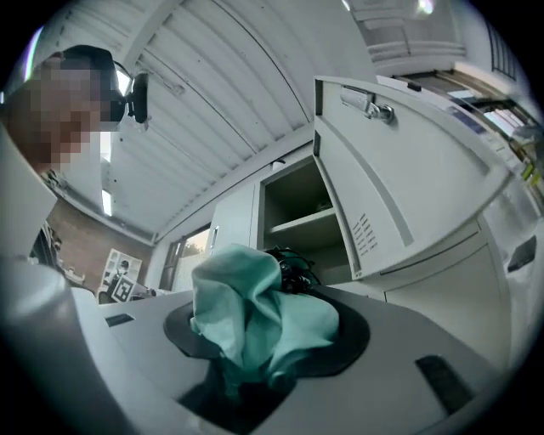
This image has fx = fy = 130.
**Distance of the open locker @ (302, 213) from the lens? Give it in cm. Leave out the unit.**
71.0

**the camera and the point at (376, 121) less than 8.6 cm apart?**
No

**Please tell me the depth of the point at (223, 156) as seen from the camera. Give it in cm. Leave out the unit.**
157.3

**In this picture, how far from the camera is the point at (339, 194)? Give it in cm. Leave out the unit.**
30.3

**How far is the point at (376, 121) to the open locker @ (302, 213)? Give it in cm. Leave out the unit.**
60.4

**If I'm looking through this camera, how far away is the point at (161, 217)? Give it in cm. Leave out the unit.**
267.2

